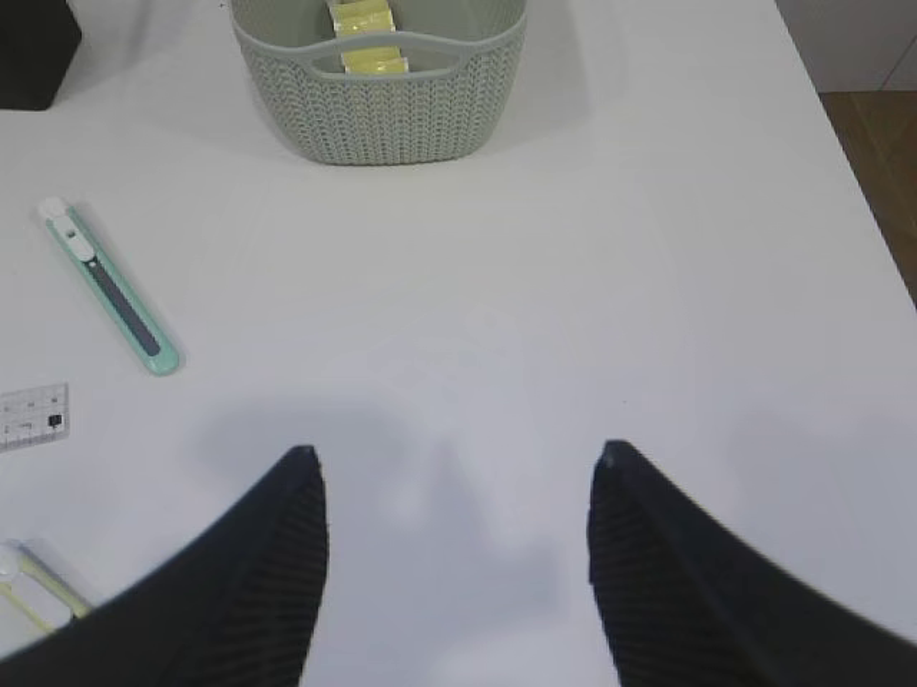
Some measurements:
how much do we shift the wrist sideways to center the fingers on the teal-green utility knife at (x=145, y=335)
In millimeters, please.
Estimate: 146 mm to the left.

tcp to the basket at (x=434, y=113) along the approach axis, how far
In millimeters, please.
Still 282 mm.

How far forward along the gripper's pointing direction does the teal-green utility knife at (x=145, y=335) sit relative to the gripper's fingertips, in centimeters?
Estimated 21.4 cm.

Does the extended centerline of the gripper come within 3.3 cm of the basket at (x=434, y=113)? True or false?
true

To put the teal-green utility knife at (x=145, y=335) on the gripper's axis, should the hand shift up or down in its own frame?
It's down.

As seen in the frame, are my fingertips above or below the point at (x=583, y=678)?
In the frame, the fingertips are above the point at (x=583, y=678).

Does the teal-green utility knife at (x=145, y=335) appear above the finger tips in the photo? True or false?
True.

